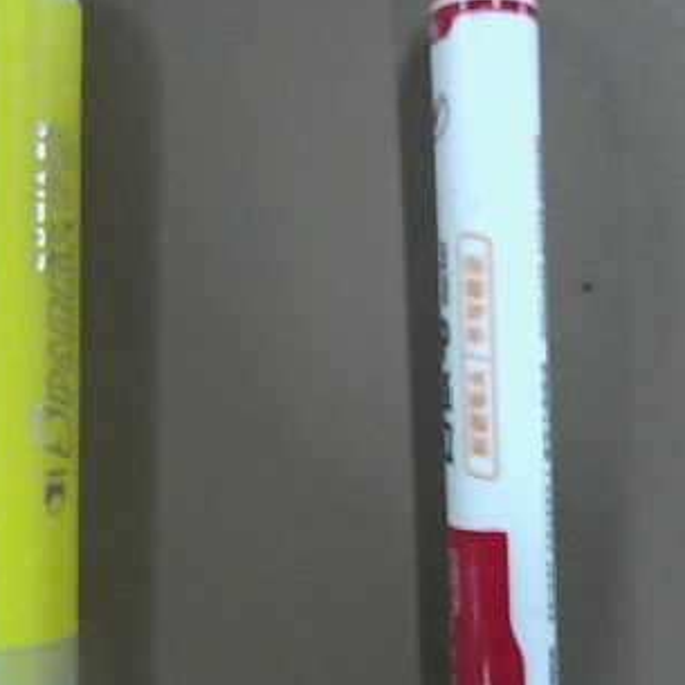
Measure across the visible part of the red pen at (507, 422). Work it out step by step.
Real size ≈ 1.4 cm
Opposite edges: (445, 424), (548, 421)
Size in the image = √((548 - 445)² + (424 - 421)²) = 103 px
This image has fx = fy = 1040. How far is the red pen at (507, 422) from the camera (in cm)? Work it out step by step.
Depth = focal length · real size / size in the image = 1040 · 1.4 / 103 = 14.1 cm
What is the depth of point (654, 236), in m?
0.16
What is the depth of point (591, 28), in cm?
16.3
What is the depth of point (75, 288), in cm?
15.2
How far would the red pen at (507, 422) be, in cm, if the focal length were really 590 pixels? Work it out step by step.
Depth = focal length · real size / size in the image = 590 · 1.4 / 103 = 8.0 cm
